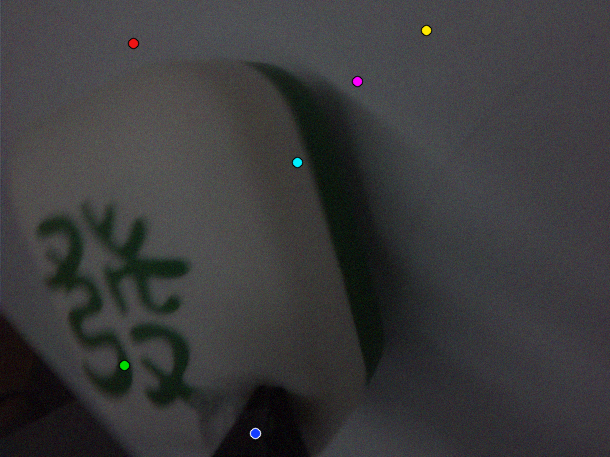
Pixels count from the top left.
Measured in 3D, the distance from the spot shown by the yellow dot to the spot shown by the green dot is 11.8 centimeters.
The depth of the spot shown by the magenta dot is 12.9 centimeters.
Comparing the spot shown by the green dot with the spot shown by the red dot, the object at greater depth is the spot shown by the red dot.
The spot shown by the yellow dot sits 11.8 centimeters from the camera.
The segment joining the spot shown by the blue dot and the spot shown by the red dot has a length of 14.8 centimeters.
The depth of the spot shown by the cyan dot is 10.6 centimeters.
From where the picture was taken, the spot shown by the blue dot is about 8.1 centimeters away.
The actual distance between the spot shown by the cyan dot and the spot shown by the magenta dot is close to 4.0 centimeters.
